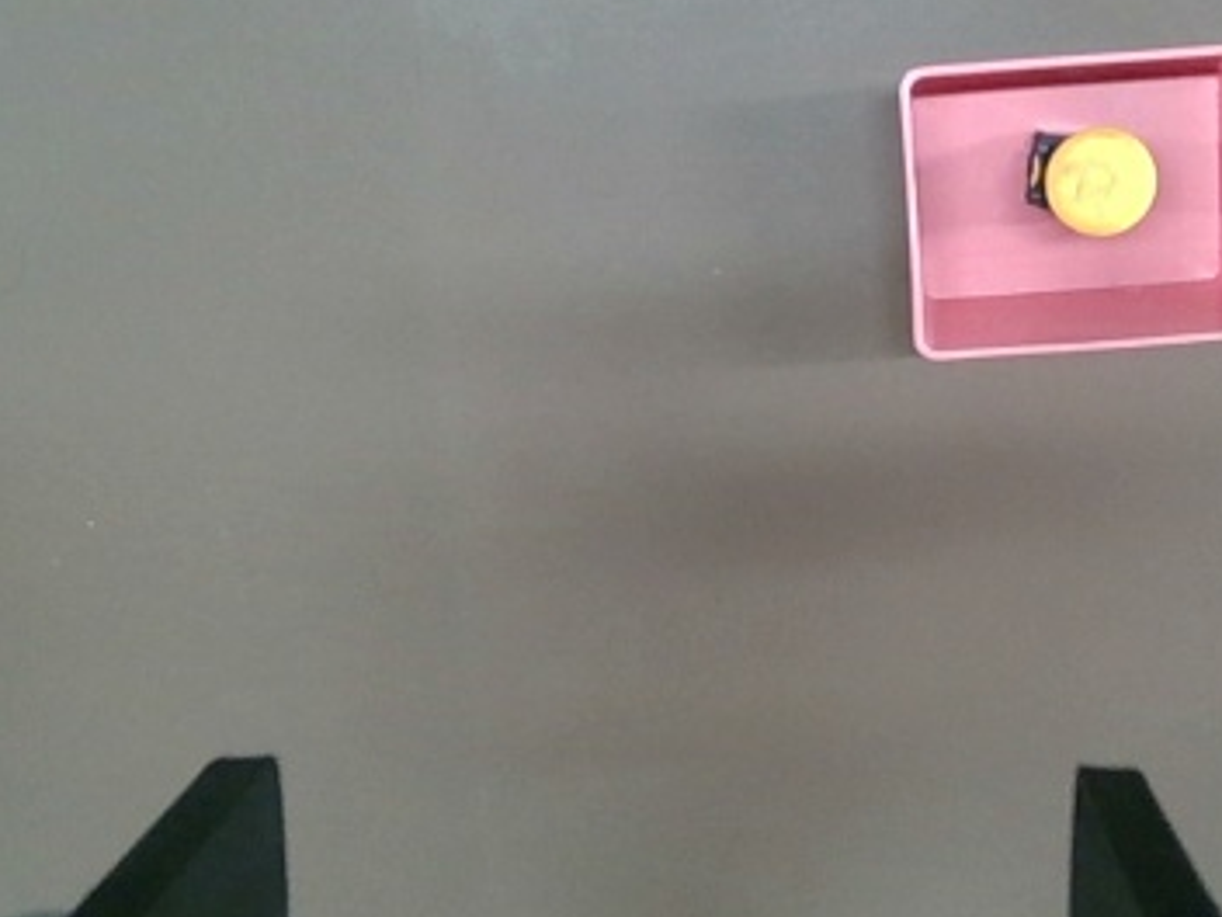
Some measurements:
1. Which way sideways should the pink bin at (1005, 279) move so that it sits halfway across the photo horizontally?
left
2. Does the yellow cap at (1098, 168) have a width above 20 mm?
yes
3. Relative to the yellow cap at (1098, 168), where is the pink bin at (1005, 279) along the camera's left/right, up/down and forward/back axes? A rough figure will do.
left by 18 mm, then down by 38 mm, then forward by 90 mm
